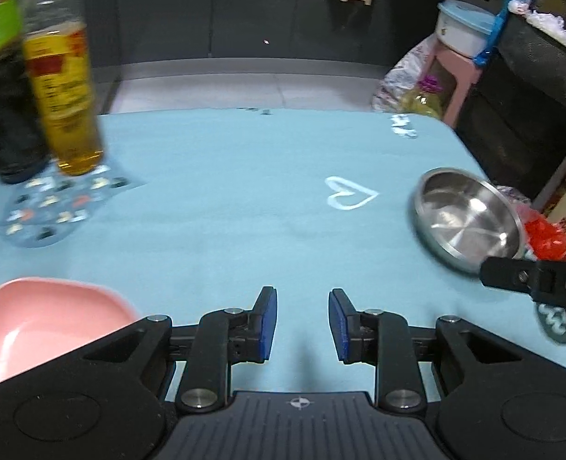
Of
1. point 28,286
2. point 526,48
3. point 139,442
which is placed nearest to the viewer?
point 139,442

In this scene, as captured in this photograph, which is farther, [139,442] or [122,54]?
[122,54]

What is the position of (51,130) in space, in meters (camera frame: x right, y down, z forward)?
(-0.215, -0.089, 0.261)

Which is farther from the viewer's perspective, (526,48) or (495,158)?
(495,158)

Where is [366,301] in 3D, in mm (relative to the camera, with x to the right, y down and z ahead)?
(64, 55, 259)

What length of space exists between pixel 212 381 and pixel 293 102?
1440mm

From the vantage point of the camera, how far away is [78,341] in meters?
0.203

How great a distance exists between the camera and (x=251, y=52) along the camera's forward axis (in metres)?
1.393

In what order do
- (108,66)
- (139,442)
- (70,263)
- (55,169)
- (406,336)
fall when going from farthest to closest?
(108,66) → (55,169) → (70,263) → (406,336) → (139,442)

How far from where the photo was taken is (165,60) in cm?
133.7

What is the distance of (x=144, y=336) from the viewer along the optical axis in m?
0.087

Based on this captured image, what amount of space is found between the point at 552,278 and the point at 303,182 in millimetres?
246

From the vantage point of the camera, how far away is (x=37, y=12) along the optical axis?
177 mm

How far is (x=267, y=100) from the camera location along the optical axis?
1.376m

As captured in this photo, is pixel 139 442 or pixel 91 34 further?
pixel 91 34

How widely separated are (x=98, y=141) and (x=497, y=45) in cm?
102.2

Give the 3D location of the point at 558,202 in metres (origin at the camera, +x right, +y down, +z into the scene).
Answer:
(0.820, -0.072, 0.801)

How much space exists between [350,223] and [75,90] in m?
0.272

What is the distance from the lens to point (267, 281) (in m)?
0.261

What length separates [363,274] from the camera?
27.4 centimetres

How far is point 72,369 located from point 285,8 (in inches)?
59.38

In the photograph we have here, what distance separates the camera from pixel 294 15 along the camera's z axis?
4.175 feet

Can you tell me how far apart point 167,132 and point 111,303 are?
221mm
